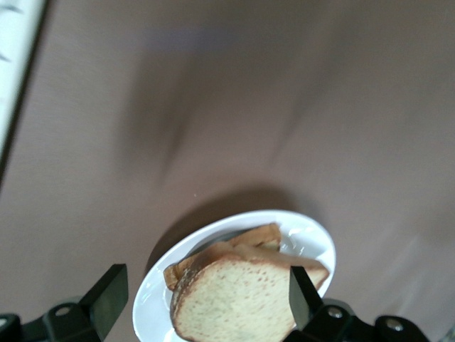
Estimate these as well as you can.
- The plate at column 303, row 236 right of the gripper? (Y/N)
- Y
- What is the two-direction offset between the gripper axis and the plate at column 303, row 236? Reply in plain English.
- Aligning the claw with the plate at column 303, row 236 in the end effector's frame takes 90 millimetres right and 22 millimetres down.
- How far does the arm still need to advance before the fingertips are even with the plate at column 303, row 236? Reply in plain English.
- The remaining forward travel before the fingers are even with the plate at column 303, row 236 is 120 millimetres.
